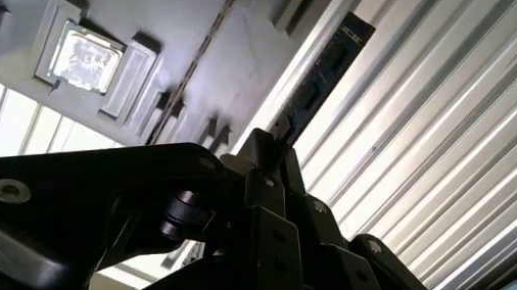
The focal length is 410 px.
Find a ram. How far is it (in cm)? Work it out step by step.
Position in the image: (330, 65)
Opposite edges: (277, 138), (362, 20)
Size in pixels = sqrt((362 - 277)^2 + (138 - 20)^2) = 145 px
Actual size: about 4.9 cm
Distance from the camera = focal length * actual size / size in pixels = 410 * 4.9 / 145 = 13.9 cm
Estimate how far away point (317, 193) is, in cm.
30.5
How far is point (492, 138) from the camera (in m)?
0.283
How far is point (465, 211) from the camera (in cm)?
31.7
